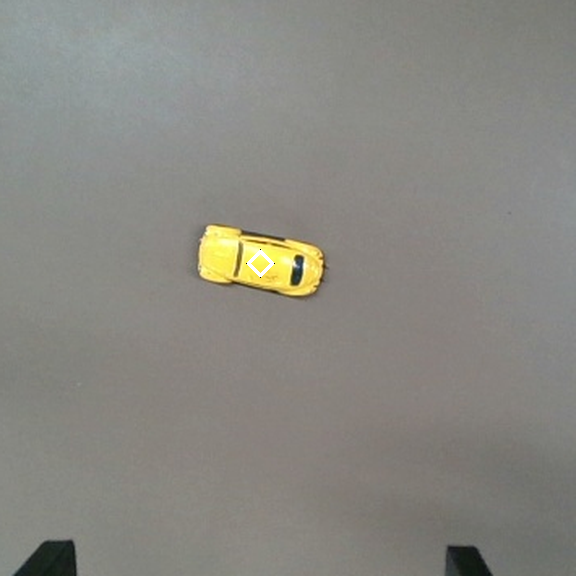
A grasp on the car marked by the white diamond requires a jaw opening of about 4.2 centimetres.
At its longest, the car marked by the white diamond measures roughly 10.8 centimetres.
